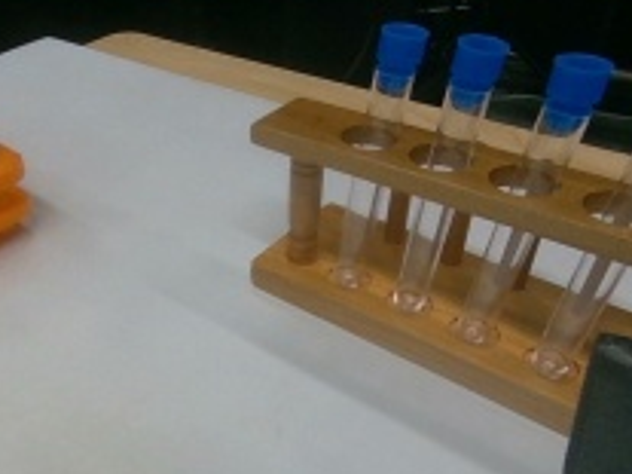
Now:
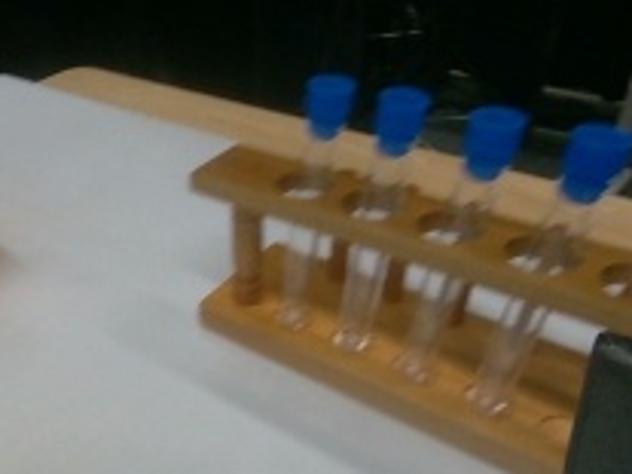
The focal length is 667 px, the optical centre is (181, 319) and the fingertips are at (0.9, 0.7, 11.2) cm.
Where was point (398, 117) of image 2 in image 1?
[475, 65]
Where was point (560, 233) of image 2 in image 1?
out of view
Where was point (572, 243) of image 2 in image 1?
out of view
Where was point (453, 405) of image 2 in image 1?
[514, 367]
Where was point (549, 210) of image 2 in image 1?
[631, 166]
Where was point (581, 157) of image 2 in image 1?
out of view
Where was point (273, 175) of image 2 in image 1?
[336, 128]
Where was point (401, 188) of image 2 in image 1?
[471, 143]
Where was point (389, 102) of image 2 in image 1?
[465, 48]
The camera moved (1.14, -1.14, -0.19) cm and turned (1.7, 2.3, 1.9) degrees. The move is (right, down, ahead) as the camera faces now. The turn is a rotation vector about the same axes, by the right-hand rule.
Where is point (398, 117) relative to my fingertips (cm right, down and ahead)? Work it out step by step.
Match in image 1: (475, 65)
Lens distortion: small
With the camera's turn undone = (475, 65) rotated by (-1.7, -2.3, -1.9) degrees = (433, 82)
Disparity in x = 433 - 398 = 35 px
Pixels from centre = 433 - 181 = 252 px
Depth = (focal length · move right - pixels from centre · move ahead) / disparity = (667 · 1.14 - 252 · (-0.19)) / 35 = (760.38 - (-47.88)) / 35 = 808.26 / 35 = 23.1 cm
Right of the camera = (x - centre x) · depth / focal length = (398 - 181) · 23.1 / 667 = 7.5 cm
Down from the camera = (y - centre y) · depth / focal length = (117 - 319) · 23.1 / 667 = -7.0 cm
From the fingertips = (right, down, depth) - fingertips = (7.5, -7.0, 23.1) - (0.9, 0.7, 11.2) = (6.6, -7.7, 11.9) cm
Is that point where the fingertips would close? no
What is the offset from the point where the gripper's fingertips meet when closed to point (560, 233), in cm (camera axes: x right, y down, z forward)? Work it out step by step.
Match in image 1: out of view, so can't triangulate
Depth ≈ 20.7 cm
Right of the camera = (x - centre x) · depth / focal length = (560 - 181) · 20.7 / 667 = 11.8 cm
Down from the camera = (y - centre y) · depth / focal length = (233 - 319) · 20.7 / 667 = -2.7 cm
From the fingertips = (right, down, depth) - fingertips = (11.8, -2.7, 20.7) - (0.9, 0.7, 11.2) = (10.9, -3.4, 9.5) cm
Is that point where the fingertips would close? no
